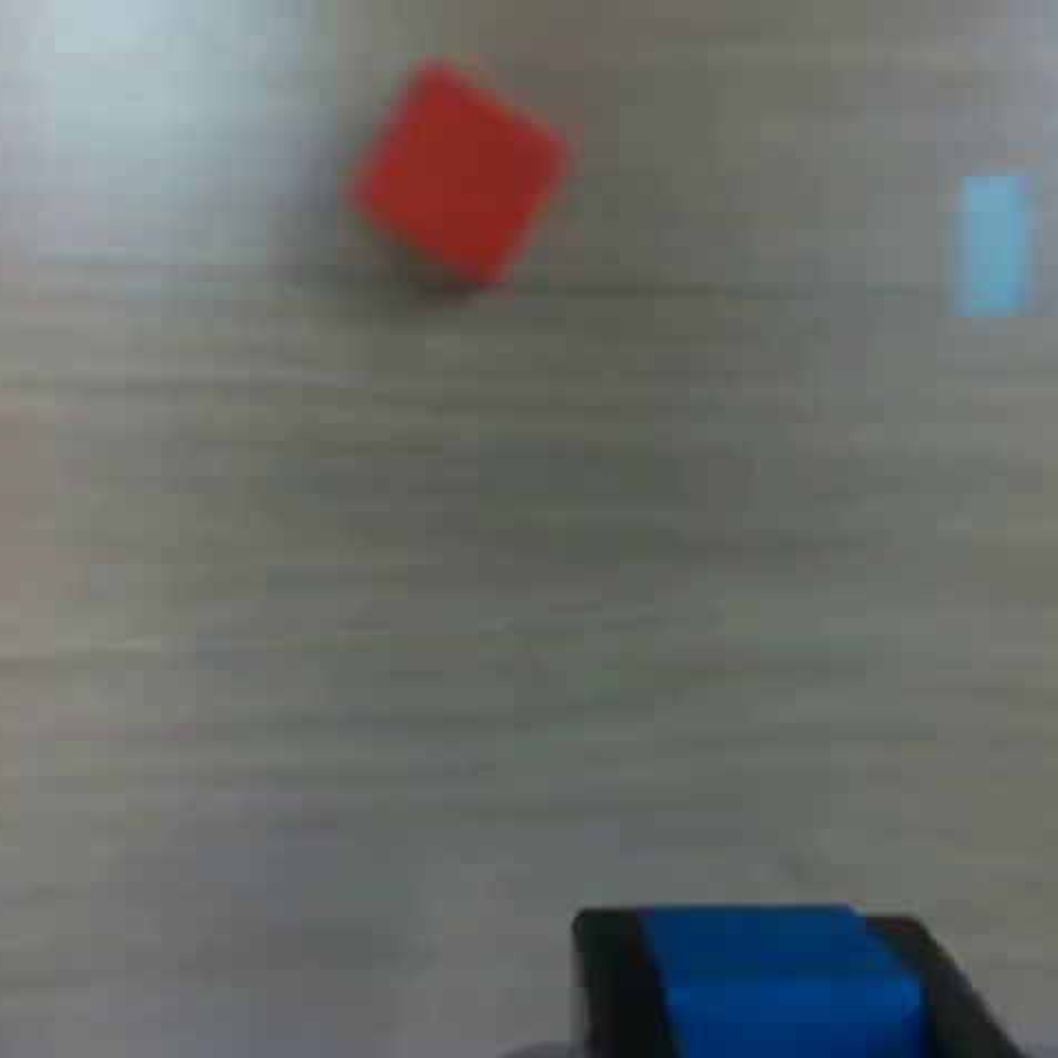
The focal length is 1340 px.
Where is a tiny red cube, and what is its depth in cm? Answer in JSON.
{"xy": [461, 170], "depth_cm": 20.8}
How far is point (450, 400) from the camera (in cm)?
24.1
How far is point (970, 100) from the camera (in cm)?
23.0
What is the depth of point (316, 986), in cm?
26.3
